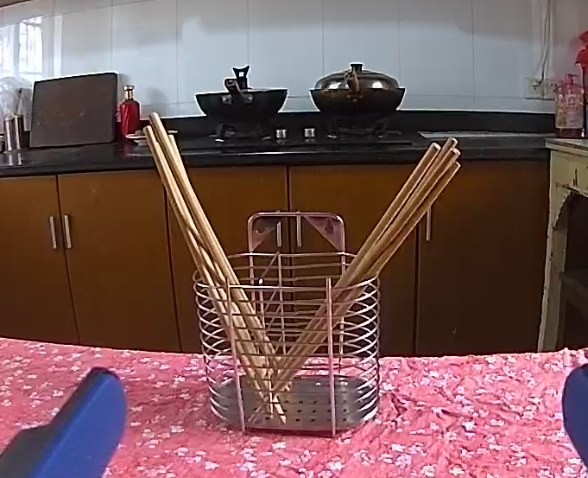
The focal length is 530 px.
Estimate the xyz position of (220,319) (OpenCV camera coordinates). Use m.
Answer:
(-0.060, 0.065, 0.424)

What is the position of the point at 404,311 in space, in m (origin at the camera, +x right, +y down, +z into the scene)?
(0.336, 0.223, 1.591)

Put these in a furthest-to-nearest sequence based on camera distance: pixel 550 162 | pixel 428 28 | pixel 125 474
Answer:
pixel 428 28 > pixel 550 162 > pixel 125 474

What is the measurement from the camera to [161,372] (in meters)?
0.521

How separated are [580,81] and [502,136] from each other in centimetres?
41.0

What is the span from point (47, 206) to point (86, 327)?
426 millimetres

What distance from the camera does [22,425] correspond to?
41.3 centimetres

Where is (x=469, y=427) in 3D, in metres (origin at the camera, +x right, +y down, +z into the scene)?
(0.143, 0.158, 0.404)

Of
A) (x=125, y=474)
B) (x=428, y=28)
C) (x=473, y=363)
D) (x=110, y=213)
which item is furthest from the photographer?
(x=428, y=28)

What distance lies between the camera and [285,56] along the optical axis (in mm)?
1976

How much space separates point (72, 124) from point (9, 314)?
80.9cm

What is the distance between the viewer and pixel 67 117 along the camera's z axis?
80.10 inches

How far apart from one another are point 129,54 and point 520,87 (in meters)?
1.594

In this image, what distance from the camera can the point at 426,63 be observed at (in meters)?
1.932

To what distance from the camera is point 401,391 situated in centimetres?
47.3

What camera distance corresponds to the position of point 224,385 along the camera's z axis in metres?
0.441

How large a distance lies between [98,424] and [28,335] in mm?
1912

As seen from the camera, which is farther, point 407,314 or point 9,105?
point 9,105

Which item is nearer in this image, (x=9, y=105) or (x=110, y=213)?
(x=110, y=213)

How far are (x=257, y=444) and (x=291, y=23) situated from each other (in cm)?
183.6

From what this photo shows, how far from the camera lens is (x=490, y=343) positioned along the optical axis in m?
1.599

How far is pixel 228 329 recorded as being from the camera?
42.2 cm
